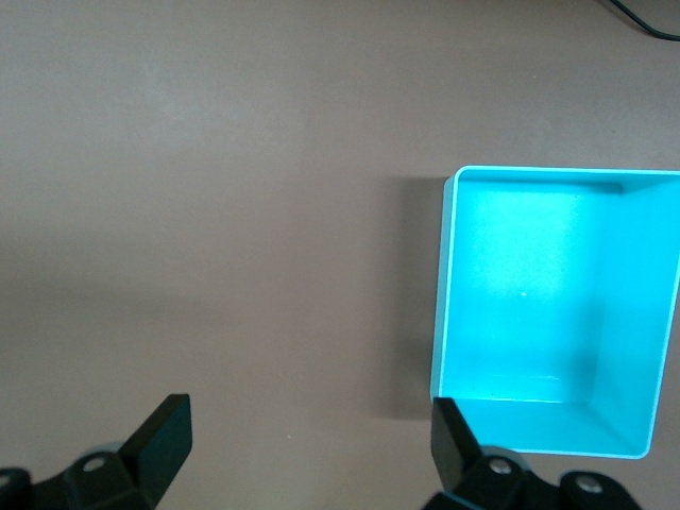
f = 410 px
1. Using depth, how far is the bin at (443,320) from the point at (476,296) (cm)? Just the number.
10.0
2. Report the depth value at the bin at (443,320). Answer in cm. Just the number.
46.5
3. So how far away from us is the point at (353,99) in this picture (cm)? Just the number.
50.9
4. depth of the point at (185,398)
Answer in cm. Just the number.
14.4
